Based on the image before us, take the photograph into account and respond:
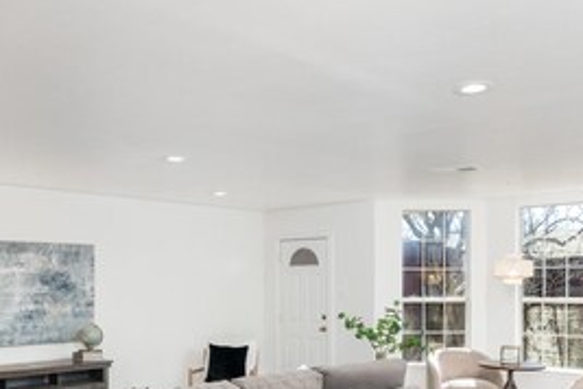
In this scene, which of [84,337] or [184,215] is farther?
[184,215]

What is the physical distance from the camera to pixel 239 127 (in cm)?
401

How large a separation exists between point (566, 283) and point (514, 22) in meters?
5.03

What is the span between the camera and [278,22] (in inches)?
97.6

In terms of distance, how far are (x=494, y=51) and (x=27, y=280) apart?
16.5 ft

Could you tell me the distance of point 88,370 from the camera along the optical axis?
6.00 metres

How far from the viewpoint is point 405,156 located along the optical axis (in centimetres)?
485

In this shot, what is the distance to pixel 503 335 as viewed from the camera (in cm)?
690

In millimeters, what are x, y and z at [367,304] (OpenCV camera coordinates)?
(855, 1264, 6974)

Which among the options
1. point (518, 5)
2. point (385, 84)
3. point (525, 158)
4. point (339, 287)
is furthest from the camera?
point (339, 287)

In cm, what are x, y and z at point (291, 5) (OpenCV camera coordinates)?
(0, -65, 233)

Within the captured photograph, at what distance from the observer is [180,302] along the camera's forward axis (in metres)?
7.36

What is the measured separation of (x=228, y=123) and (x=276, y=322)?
4577mm

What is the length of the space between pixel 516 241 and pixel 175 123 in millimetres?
4527

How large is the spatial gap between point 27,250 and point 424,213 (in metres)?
4.34

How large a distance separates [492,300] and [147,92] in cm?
506

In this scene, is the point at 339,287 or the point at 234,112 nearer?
the point at 234,112

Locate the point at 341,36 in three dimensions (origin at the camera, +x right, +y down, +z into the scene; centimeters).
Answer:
(19, -60, 259)

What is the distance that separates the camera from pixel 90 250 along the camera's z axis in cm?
662

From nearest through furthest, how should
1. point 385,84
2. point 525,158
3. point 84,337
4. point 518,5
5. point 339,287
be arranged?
point 518,5, point 385,84, point 525,158, point 84,337, point 339,287

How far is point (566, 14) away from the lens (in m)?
2.39

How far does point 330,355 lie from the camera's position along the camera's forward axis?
7287 mm
